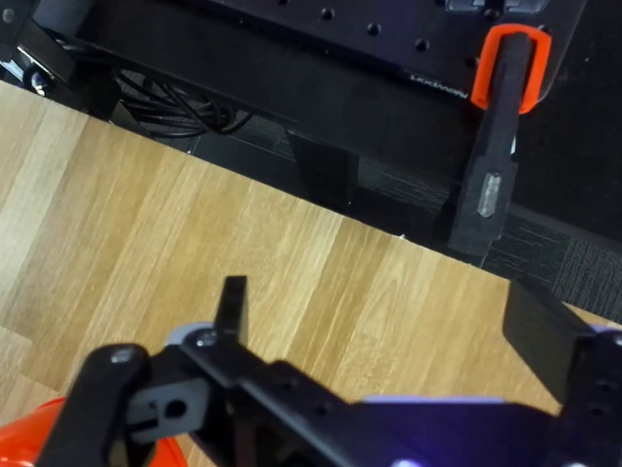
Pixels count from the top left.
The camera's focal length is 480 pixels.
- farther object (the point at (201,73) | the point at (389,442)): The point at (201,73).
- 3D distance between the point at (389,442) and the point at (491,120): 0.178 meters.
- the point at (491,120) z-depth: 0.216 meters.
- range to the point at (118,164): 0.278 meters.
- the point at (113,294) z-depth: 0.269 meters.
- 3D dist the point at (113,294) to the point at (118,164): 0.077 meters.
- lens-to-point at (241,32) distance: 0.272 meters.
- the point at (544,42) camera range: 0.233 meters.
